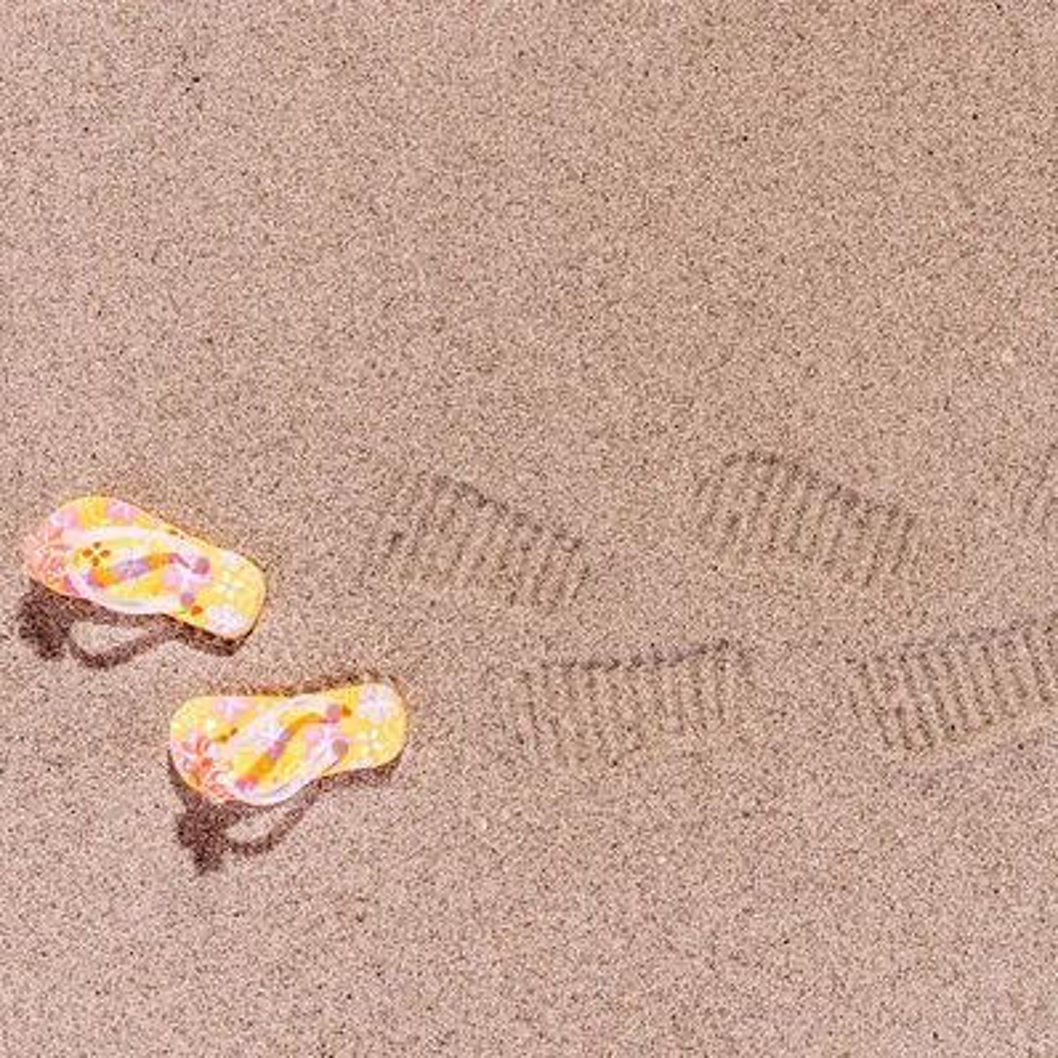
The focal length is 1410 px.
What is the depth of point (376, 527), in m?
1.413
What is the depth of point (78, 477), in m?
1.407
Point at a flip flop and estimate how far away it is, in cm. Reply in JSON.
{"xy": [144, 567], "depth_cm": 135.9}
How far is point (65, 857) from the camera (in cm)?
139.7
